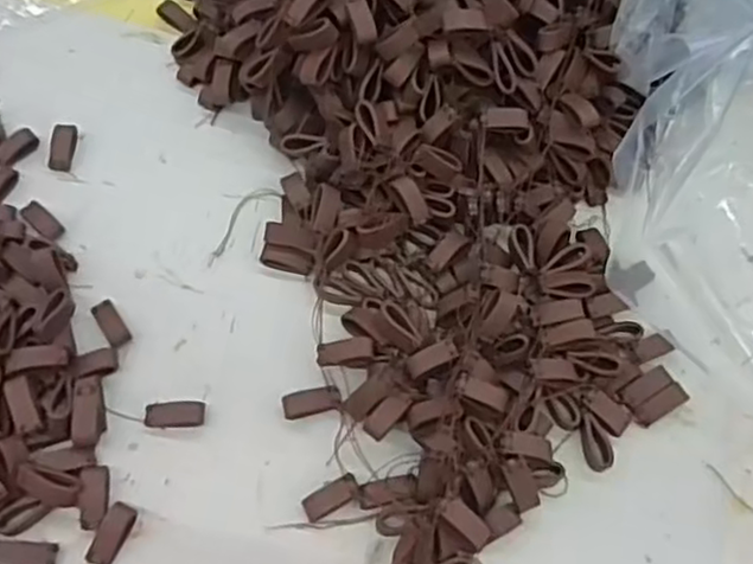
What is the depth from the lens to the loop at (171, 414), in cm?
32.1
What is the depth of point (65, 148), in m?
0.37
